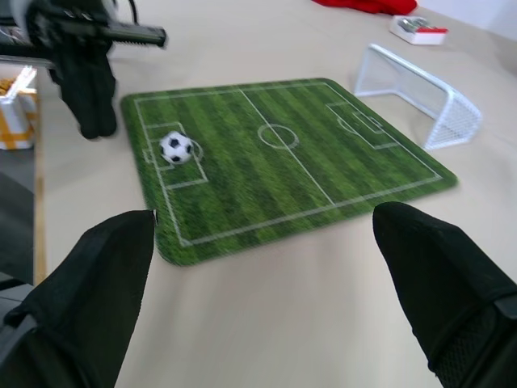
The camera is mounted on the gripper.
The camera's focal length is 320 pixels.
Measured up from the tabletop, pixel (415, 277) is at 8.8 centimetres.
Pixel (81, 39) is 7.4 centimetres above the tabletop.
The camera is 15.3 centimetres above the tabletop.
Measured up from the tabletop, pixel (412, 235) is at 9.6 centimetres.
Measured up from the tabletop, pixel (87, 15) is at 8.7 centimetres.
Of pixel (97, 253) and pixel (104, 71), pixel (104, 71) is lower.
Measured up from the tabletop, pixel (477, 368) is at 9.2 centimetres.
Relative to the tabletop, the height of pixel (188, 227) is 0.0 centimetres.
